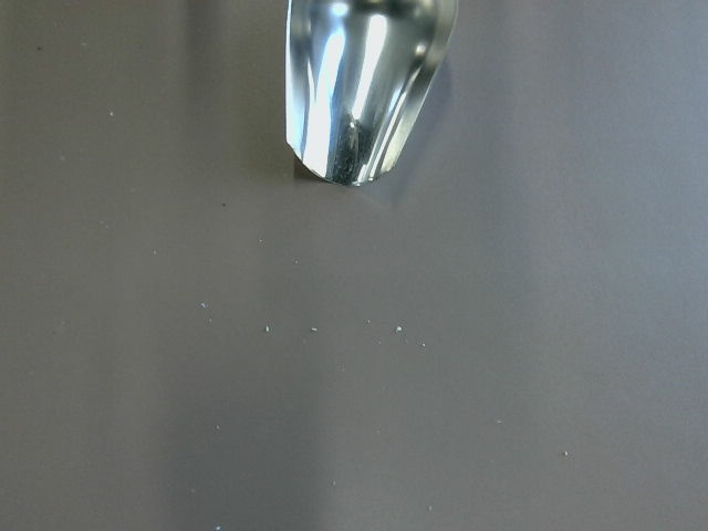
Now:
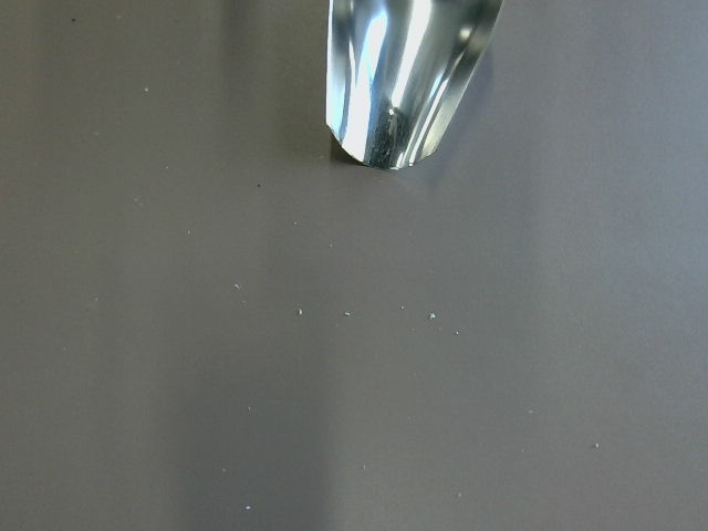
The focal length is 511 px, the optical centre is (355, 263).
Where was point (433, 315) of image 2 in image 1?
[399, 328]
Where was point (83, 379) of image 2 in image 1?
[52, 404]
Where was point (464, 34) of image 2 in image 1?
[419, 51]
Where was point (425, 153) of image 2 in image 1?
[385, 168]
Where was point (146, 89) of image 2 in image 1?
[111, 113]
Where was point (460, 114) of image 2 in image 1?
[420, 128]
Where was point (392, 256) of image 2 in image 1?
[357, 270]
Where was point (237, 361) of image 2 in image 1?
[205, 380]
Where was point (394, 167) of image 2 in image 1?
[356, 182]
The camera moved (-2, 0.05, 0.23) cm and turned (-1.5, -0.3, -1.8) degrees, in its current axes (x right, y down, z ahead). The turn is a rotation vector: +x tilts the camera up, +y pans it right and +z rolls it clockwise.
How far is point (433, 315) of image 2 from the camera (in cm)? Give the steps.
In image 1: (399, 328)
Lens distortion: small
Corrected for the turn = (399, 328) rotated by (1.5, 0.3, 1.8) degrees = (400, 316)
Shift in x = 400 - 433 = -33 px
Pixels from centre = 400 - 355 = 45 px
Depth = (focal length · move right - pixels from centre · move ahead) / shift = (511 · (-2) - 45 · 0.23) / (-33) = (-1022 - 10.35) / (-33) = -1032.35 / (-33) = 31.3 cm
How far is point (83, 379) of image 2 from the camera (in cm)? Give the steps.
In image 1: (52, 404)
Lens distortion: small
Corrected for the turn = (52, 404) rotated by (1.5, 0.3, 1.8) degrees = (54, 380)
Shift in x = 54 - 83 = -29 px
Pixels from centre = 54 - 355 = -301 px
Depth = (focal length · move right - pixels from centre · move ahead) / shift = (511 · (-2) - (-301) · 0.23) / (-29) = (-1022 - (-69.23)) / (-29) = -952.77 / (-29) = 32.9 cm
